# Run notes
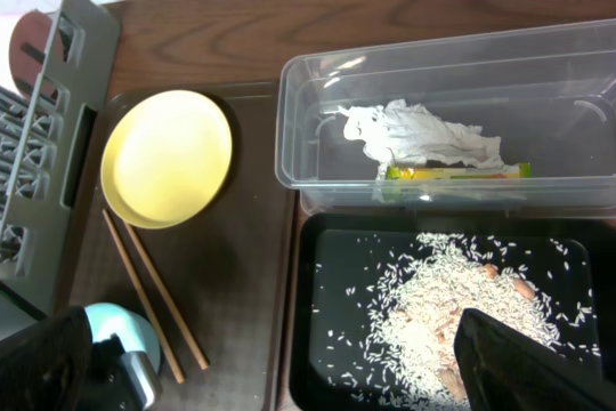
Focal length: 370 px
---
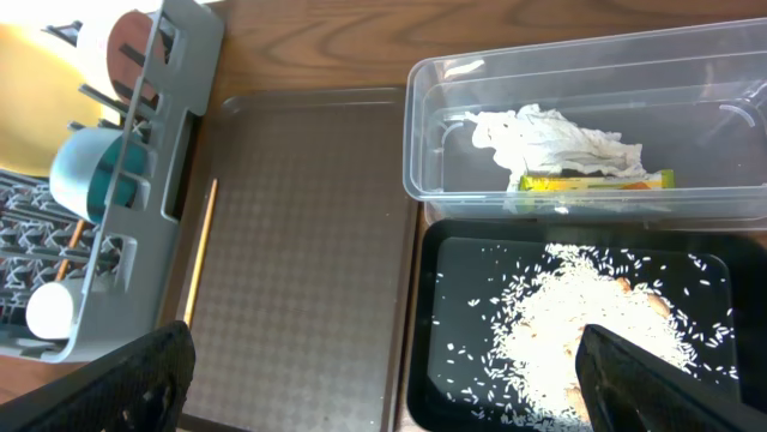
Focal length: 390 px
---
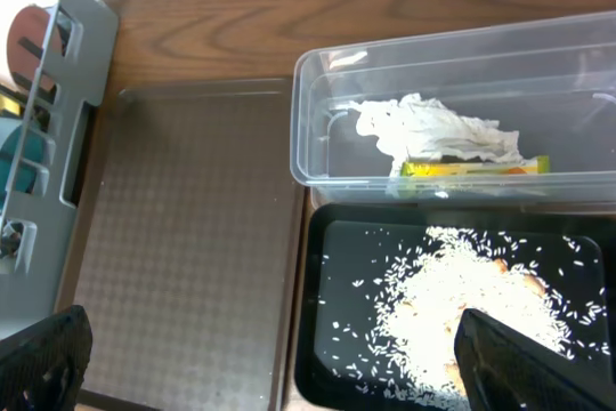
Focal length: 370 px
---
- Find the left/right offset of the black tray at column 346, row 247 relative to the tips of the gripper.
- 3.2 inches to the right.
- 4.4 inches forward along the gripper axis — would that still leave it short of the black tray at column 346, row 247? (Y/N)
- Y.
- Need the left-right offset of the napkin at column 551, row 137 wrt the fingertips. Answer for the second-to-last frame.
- 6.5 inches to the right.
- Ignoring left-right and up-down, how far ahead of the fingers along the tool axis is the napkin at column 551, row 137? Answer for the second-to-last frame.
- 11.9 inches.
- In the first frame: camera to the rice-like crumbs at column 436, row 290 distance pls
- 14.0 inches.
